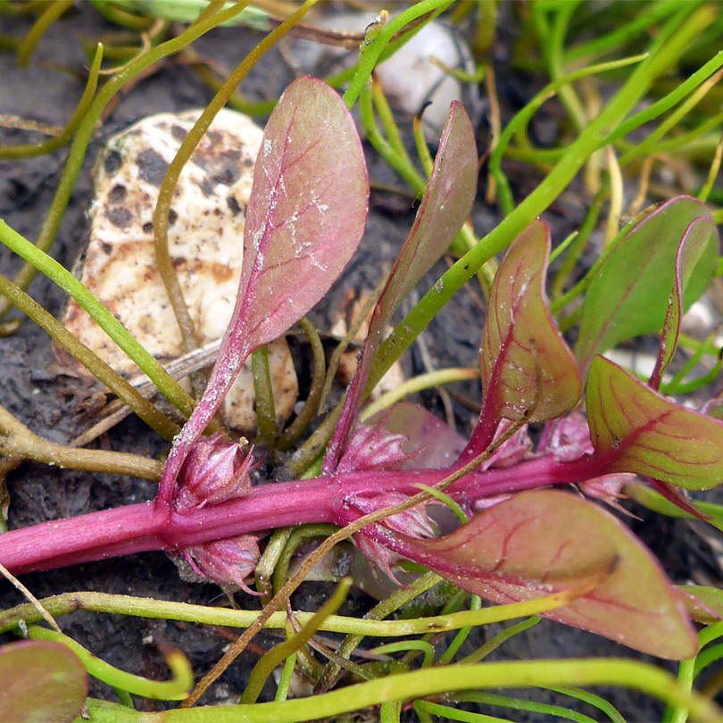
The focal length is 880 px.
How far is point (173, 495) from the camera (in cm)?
3.0
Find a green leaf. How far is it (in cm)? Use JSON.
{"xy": [567, 562], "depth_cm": 2.5}
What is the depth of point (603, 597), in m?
0.024
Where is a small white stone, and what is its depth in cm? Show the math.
Pixel: (187, 245)
Edges: (161, 112), (233, 428)
Apparent size = √((233 - 161)² + (428 - 112)²) = 324 px
True size ≈ 1.3 cm
Depth = focal length · true size / apparent size = 880 · 1.3 / 324 = 3.5 cm
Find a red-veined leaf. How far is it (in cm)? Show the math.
Pixel: (419, 252)
Edges: (323, 469), (470, 121)
Apparent size = √((470 - 323)² + (469 - 121)²) = 378 px
True size ≈ 1.3 cm
Depth = focal length · true size / apparent size = 880 · 1.3 / 378 = 3.0 cm
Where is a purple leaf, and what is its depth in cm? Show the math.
Pixel: (287, 236)
Edges: (166, 502), (339, 97)
Apparent size = √((339 - 166)² + (502 - 97)²) = 440 px
True size ≈ 1.5 cm
Depth = focal length · true size / apparent size = 880 · 1.5 / 440 = 3.0 cm
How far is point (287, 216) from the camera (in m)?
0.030
